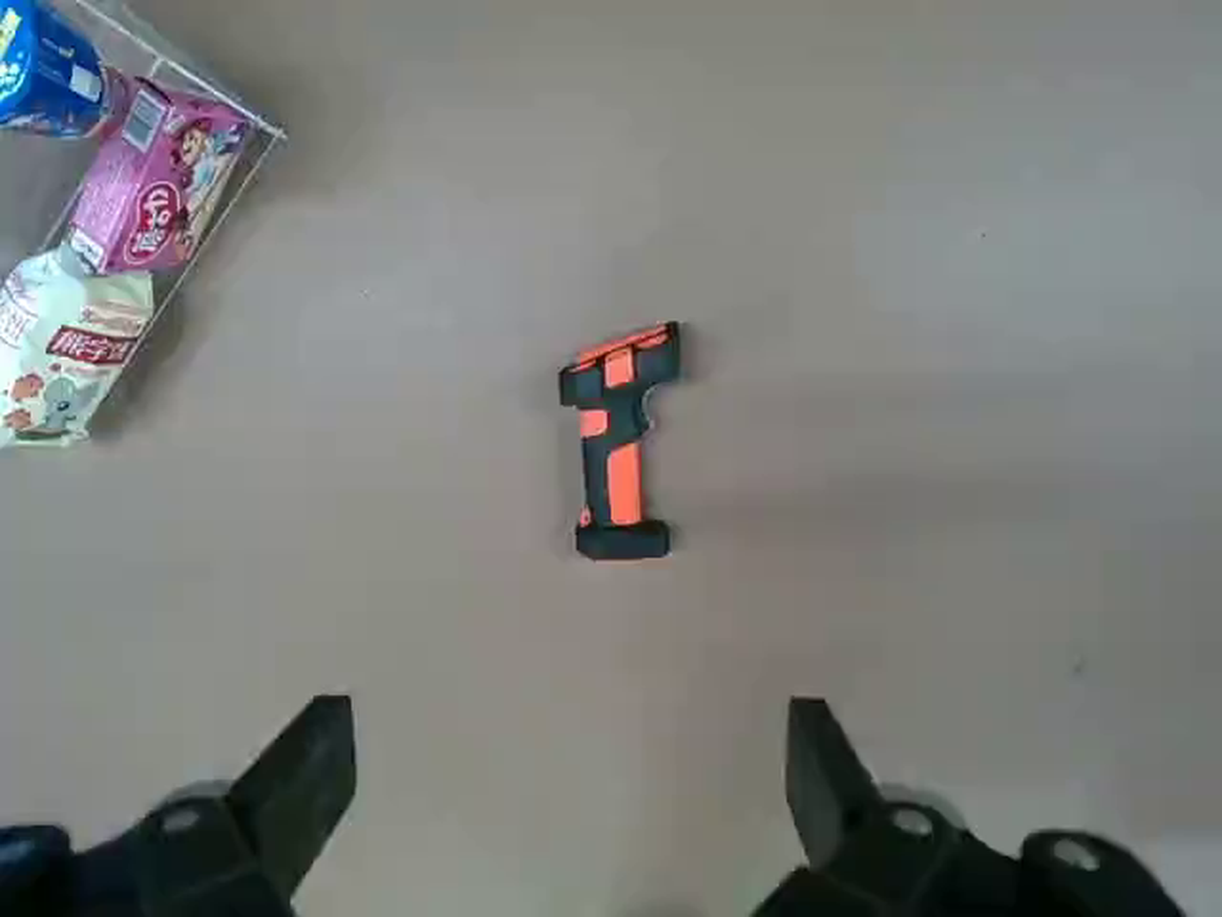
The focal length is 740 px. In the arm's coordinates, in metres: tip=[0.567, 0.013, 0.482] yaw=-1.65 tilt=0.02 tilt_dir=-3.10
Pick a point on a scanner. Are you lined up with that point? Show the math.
Scanner: pixel (615, 440)
Going straight down, the gripper lands at: (612, 450)
Offset right in the picture ≈ 0.003 m
Offset up in the picture ≈ 0.008 m
Picture right, in the arm's axes = (cos(yaw), sin(yaw)) = (cos(-1.65), sin(-1.65)) = (-0.079, -0.997)
Picture up, in the arm's axes = (-sin(yaw), cos(yaw)) = (0.997, -0.079)
Move = offset right * picture right + offset up * picture up = 0.003 * (-0.079, -0.997) + 0.008 * (0.997, -0.079) = (0.008, -0.004) m
Target = tip + move = (0.567, 0.013) + (0.008, -0.004) = (0.575, 0.009) m
Distance to move = sqrt(0.008^2 + (-0.004)^2) = 0.009 m
Lined up (within 0.02 m)? 0.009 < 0.02, so yes
